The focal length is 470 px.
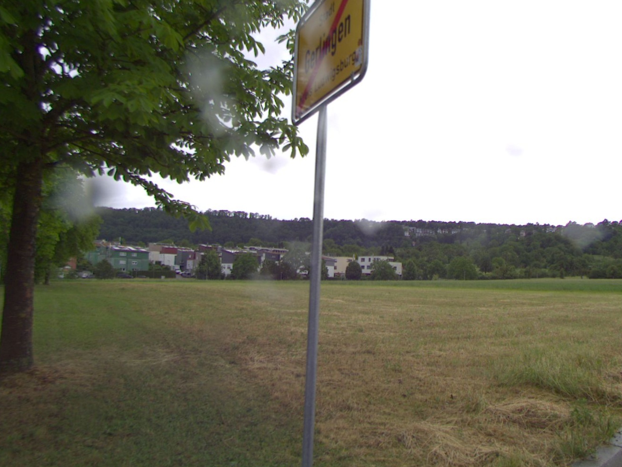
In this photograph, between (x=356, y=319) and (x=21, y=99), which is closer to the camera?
(x=21, y=99)

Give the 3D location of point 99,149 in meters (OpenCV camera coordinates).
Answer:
(-2.66, -1.01, 5.97)

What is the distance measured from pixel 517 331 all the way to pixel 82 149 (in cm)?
841

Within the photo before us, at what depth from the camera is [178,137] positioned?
4906 millimetres

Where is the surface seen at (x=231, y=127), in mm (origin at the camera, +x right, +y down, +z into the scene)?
(-663, -849, 3951)

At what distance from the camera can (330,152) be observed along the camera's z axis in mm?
2635

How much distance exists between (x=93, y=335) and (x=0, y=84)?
607cm

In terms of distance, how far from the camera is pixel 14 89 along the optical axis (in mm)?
3455

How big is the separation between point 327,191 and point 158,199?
3456 millimetres

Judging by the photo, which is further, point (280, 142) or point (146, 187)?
point (146, 187)

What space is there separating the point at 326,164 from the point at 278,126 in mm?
1111

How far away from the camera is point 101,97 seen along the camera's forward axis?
2.79 m

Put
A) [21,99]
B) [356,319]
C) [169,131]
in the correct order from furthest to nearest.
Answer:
[356,319] → [169,131] → [21,99]

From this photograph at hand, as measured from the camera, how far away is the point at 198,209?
5667mm

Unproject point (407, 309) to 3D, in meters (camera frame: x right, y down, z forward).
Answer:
(3.28, 2.48, 15.69)

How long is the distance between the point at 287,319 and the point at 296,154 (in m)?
7.34

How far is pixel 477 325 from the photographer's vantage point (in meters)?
10.7

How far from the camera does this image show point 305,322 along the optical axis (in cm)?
1051

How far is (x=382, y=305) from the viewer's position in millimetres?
17591

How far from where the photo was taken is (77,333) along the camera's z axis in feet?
27.9

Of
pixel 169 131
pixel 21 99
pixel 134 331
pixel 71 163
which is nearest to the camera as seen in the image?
pixel 21 99

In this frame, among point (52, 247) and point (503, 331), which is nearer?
point (503, 331)

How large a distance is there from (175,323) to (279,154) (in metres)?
7.28
